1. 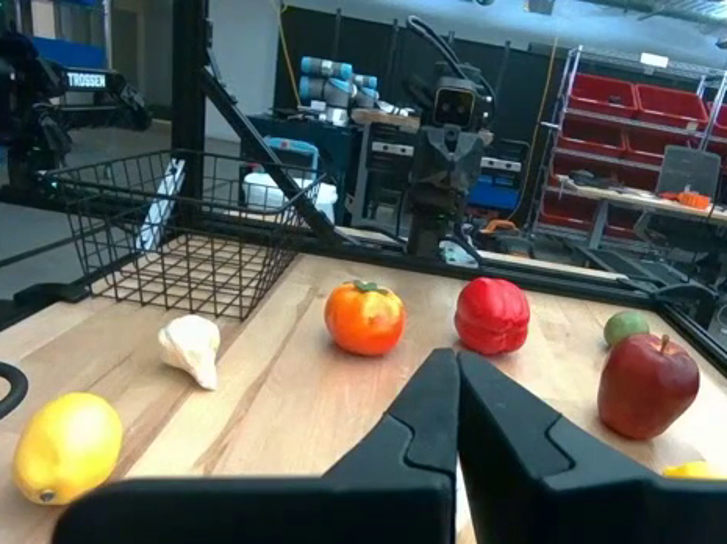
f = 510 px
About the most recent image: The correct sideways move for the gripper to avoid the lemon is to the right.
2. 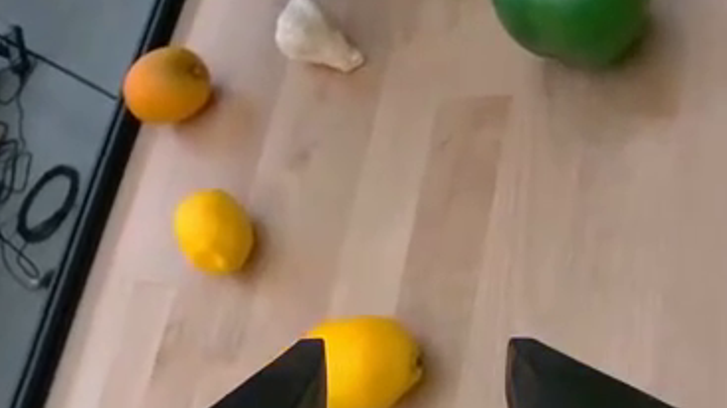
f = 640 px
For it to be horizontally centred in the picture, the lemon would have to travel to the right.
